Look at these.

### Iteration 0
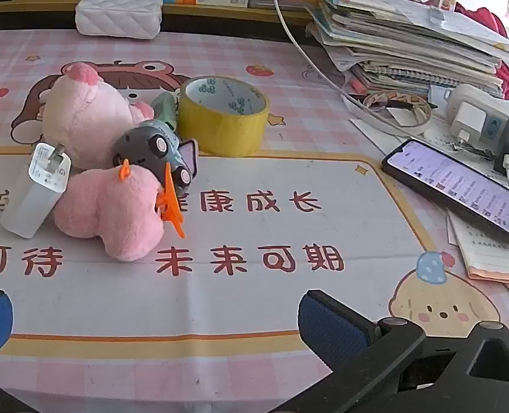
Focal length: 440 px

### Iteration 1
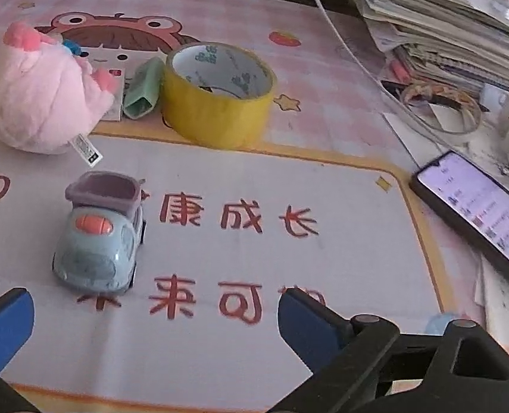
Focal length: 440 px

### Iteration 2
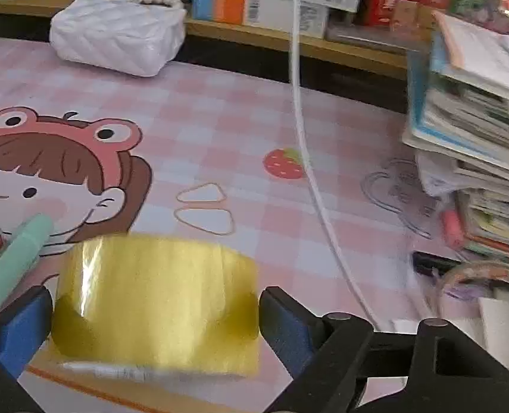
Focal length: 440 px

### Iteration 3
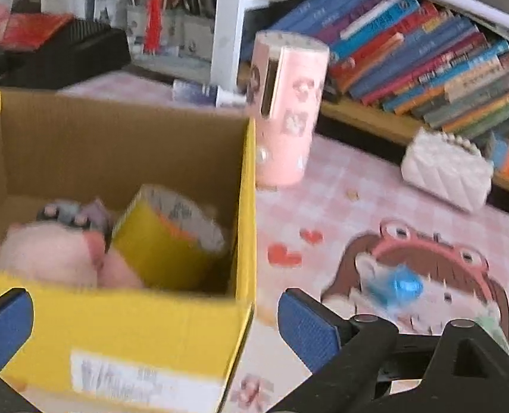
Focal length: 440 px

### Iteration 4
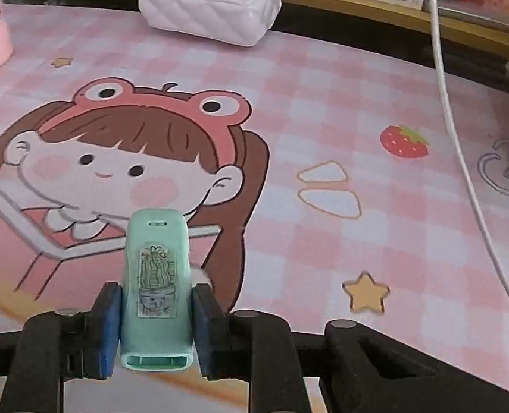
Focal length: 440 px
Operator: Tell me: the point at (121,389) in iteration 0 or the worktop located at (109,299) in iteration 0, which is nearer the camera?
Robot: the point at (121,389) in iteration 0
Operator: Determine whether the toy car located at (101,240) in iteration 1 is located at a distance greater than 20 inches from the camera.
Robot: no
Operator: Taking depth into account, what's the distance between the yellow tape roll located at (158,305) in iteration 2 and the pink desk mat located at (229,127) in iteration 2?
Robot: 10.7 inches
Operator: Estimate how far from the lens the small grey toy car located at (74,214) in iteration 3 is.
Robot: 13.3 inches
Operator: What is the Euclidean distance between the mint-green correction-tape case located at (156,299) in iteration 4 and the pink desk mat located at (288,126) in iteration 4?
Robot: 8.4 inches
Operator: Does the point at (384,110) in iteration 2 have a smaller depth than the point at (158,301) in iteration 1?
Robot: no
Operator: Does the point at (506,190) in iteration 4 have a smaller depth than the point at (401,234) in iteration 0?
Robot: yes
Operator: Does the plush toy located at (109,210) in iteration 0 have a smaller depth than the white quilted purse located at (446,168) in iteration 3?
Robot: yes
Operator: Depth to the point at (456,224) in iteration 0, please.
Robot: 14.9 inches
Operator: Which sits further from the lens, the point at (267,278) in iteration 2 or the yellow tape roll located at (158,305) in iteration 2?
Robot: the point at (267,278) in iteration 2
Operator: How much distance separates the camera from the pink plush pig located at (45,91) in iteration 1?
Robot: 9.0 inches
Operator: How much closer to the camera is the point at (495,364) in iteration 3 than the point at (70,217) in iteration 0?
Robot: 7.5 inches
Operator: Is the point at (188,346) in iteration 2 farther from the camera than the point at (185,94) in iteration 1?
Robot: no
